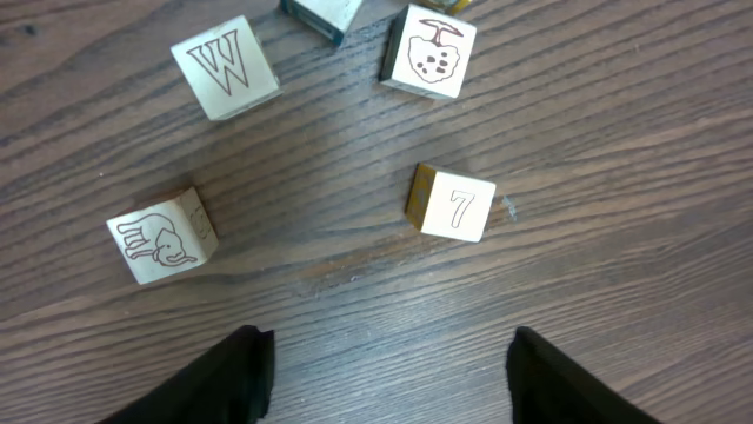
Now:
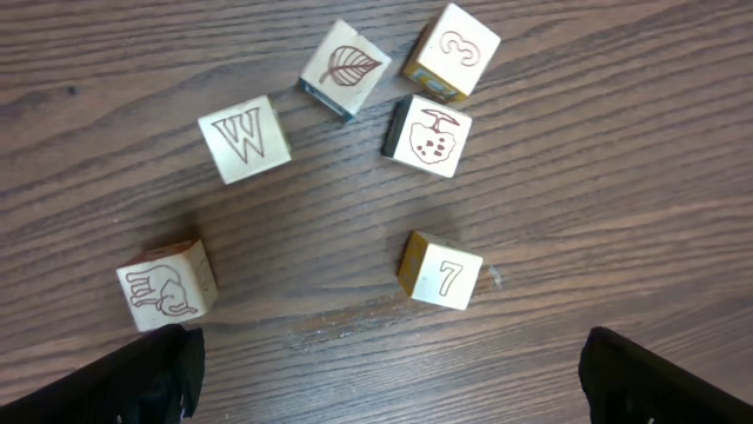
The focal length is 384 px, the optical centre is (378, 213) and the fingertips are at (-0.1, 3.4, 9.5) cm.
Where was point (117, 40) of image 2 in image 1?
out of view
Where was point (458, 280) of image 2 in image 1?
[470, 210]
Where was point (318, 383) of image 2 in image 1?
[331, 329]
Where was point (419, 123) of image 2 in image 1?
[418, 36]
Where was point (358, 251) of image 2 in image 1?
[361, 189]
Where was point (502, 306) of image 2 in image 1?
[518, 239]
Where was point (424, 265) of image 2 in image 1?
[433, 196]
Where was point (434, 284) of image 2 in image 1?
[445, 215]
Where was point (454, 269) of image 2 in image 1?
[466, 198]
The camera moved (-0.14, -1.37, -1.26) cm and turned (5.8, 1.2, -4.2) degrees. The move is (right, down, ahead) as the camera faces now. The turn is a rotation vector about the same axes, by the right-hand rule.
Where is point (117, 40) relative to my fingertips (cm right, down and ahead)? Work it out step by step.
Match in image 1: out of view, so can't triangulate
Estimated depth ~ 17.5 cm
Right of the camera ~ -12.1 cm
Down from the camera ~ -8.0 cm
Offset = (right, down, depth) - fingertips = (-12.1, -8.0, 17.5) - (-0.1, 3.4, 9.5) = (-12.0, -11.4, 8.0) cm
Is that point where the fingertips would close? no
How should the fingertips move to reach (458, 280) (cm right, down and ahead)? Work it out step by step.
Match in image 1: (470, 210)
Lens distortion: small
Corrected for the turn = (470, 210) rotated by (-5.8, -1.2, 4.2) degrees = (461, 255)
Shift in y = 255 - 280 = -25 px
Pixels from centre = 255 - 213 = 42 px
Depth = (focal length * move down - pixels from centre * move ahead) / shift = (384 * (-1.37) - 42 * (-1.26)) / (-25) = (-526.08 - (-52.92)) / (-25) = -473.16 / (-25) = 18.9 cm
Right of the camera = (x - centre x) * depth / focal length = (458 - 378) * 18.9 / 384 = 3.9 cm
Down from the camera = (y - centre y) * depth / focal length = (280 - 213) * 18.9 / 384 = 3.3 cm
Offset = (right, down, depth) - fingertips = (3.9, 3.3, 18.9) - (-0.1, 3.4, 9.5) = (4.0, -0.1, 9.4) cm
Is that point where the fingertips would close? no
